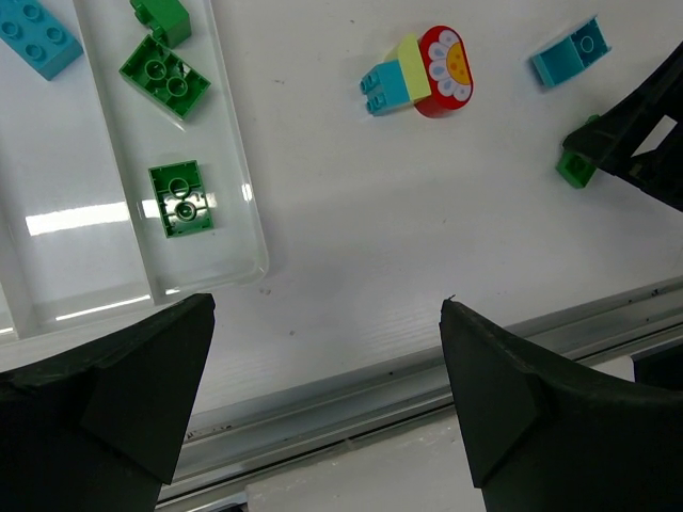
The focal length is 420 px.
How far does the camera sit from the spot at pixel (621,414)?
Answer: 2.1 inches
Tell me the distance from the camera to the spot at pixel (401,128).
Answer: 13.7 inches
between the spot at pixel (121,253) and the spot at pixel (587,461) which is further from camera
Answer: the spot at pixel (121,253)
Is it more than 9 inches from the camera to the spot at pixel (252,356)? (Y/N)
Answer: Y
